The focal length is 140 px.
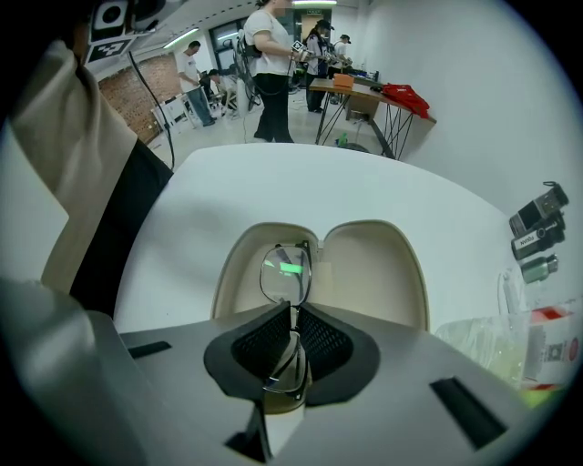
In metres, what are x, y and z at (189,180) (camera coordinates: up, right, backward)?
(0.103, -0.199, -0.216)

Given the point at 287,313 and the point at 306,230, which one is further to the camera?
the point at 306,230

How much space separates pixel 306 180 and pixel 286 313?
177mm

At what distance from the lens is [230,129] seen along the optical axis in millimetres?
1793

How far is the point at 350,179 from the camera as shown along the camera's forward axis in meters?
0.199

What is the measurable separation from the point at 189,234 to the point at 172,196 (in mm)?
113

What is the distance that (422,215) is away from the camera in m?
0.168

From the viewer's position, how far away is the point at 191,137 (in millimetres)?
1824

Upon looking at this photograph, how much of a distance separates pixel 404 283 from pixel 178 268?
0.246m

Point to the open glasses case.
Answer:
[377,265]

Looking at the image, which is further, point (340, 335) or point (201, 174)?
point (201, 174)

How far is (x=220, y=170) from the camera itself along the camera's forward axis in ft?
0.724

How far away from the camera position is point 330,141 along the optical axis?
1.492 metres

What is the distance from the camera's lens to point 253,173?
21.1 cm

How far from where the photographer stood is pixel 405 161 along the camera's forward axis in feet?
3.520

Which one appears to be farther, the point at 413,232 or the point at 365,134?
the point at 365,134

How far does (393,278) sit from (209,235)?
210 millimetres

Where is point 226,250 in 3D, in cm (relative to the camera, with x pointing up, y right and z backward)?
(-2.0, -8.2, -15.6)
